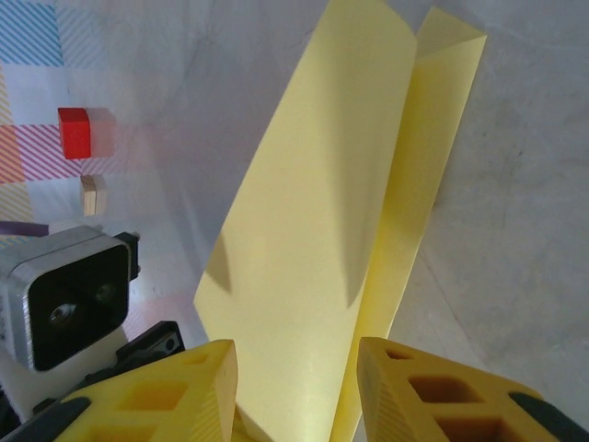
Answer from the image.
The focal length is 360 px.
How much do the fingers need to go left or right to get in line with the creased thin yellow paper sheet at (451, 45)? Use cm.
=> 3.6 centimetres right
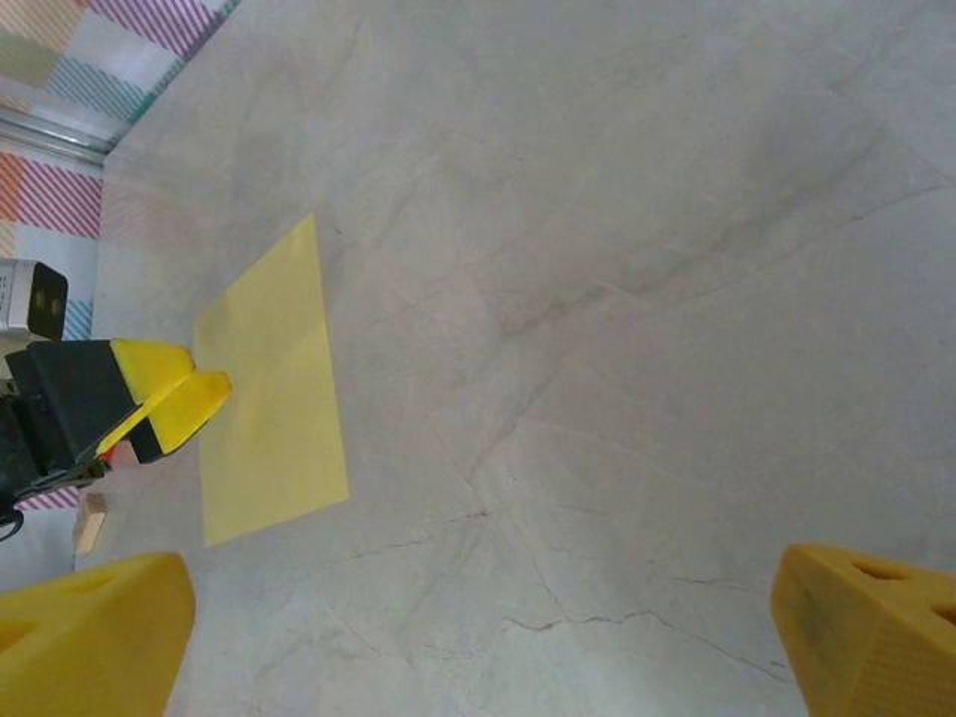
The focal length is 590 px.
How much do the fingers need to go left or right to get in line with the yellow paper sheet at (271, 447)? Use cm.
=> 13.7 centimetres left
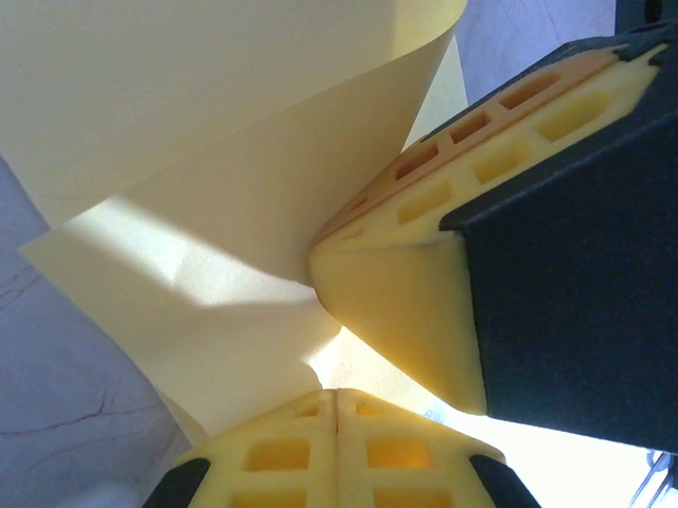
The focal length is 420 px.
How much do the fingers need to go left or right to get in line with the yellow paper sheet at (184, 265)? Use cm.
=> 2.8 centimetres left
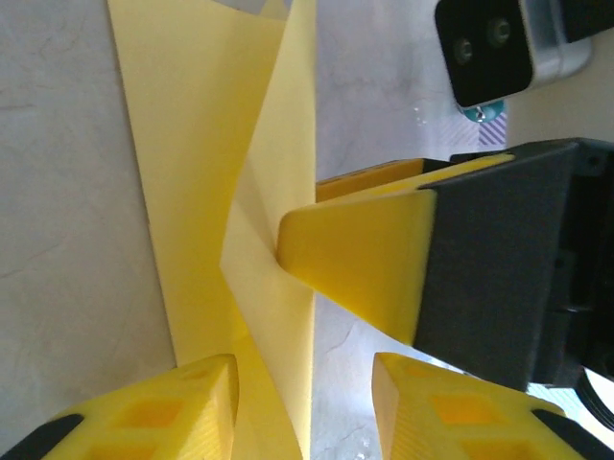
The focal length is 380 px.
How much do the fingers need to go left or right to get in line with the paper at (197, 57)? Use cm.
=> 2.9 centimetres left
